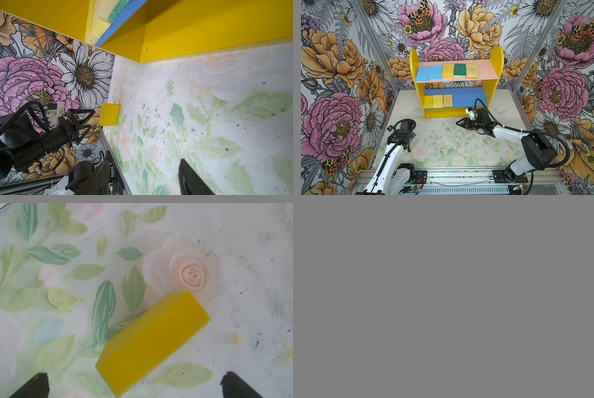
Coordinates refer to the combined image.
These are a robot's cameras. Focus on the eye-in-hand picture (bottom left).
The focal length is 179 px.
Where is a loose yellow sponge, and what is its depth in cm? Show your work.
Position in the image: (153, 341)
Edge pixels: (102, 378), (198, 301)
Apparent size = √((198 − 102)² + (378 − 301)²) = 123 px
Actual size ≈ 8.4 cm
Distance = focal length × actual size ÷ apparent size = 179 × 8.4 ÷ 123 = 12.2 cm
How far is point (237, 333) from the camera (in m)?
0.201
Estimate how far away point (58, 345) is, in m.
0.188
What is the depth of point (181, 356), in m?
0.194
